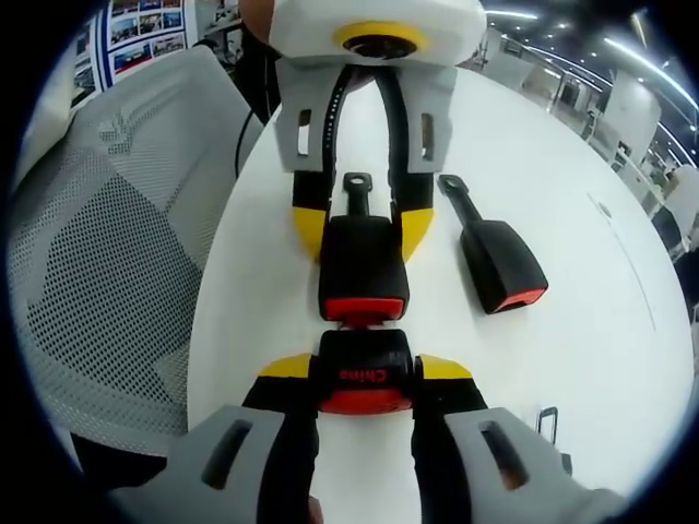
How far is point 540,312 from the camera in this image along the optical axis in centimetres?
15.3

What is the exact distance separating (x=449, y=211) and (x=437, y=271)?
7.6cm

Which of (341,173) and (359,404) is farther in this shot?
(341,173)

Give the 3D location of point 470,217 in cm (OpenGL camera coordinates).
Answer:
(10.4, 4.1, -19.1)

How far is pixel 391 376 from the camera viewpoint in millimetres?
105

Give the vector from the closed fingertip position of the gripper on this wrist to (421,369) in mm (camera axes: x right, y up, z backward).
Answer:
(27, 11, 27)

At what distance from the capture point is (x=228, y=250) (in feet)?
0.595

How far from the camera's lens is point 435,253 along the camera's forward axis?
7.28 inches

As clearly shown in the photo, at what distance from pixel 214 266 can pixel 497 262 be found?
8.74 inches

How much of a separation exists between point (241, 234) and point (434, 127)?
0.176 metres

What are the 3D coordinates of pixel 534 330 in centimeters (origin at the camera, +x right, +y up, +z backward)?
(14.8, -5.6, -14.4)

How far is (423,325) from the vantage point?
0.149 metres

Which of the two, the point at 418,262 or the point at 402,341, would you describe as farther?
the point at 418,262

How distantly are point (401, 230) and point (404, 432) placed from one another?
12.9 cm

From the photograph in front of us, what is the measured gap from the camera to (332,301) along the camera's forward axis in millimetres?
127

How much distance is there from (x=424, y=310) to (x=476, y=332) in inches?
1.71

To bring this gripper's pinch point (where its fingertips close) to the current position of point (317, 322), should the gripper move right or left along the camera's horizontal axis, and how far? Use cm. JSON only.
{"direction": "left", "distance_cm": 2.9}

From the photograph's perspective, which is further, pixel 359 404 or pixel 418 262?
pixel 418 262

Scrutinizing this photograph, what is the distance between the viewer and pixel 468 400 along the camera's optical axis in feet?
0.223

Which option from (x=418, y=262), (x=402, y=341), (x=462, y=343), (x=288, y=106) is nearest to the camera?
(x=288, y=106)

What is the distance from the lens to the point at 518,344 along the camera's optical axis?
0.138 m

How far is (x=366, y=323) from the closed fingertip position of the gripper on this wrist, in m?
0.027

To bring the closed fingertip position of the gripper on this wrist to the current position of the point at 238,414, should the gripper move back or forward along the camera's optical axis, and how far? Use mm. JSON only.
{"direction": "back", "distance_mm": 69}

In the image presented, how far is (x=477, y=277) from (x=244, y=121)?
0.365 m

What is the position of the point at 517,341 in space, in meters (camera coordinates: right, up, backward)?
(0.125, -0.061, -0.140)

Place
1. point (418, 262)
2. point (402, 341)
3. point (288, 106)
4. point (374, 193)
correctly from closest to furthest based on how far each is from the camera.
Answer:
point (288, 106) < point (402, 341) < point (418, 262) < point (374, 193)

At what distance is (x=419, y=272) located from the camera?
0.174 metres
